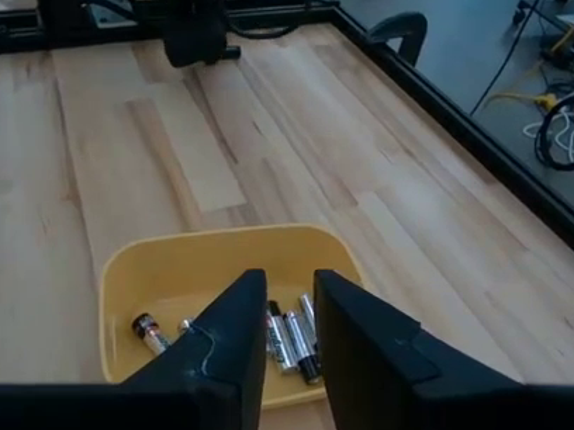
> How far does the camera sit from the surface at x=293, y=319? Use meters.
Maybe 0.312 m.
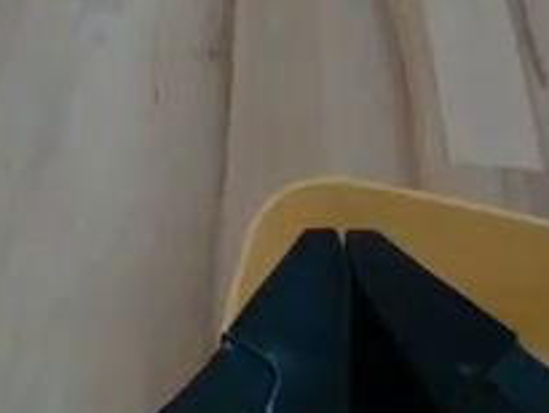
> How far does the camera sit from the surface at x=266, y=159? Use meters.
Maybe 0.351 m.
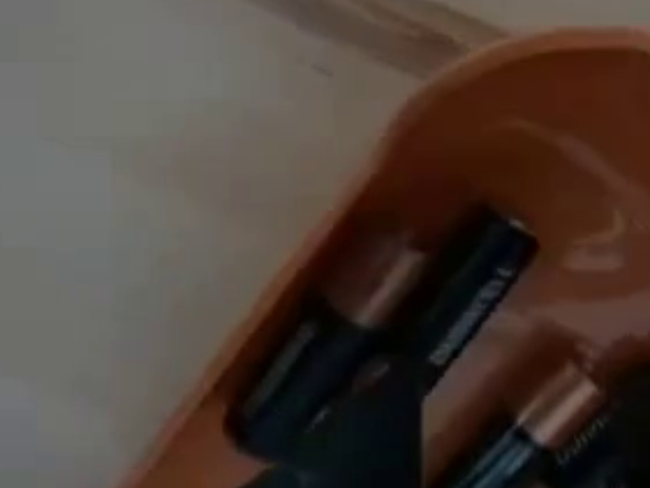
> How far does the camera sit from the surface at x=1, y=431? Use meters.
Maybe 0.158 m.
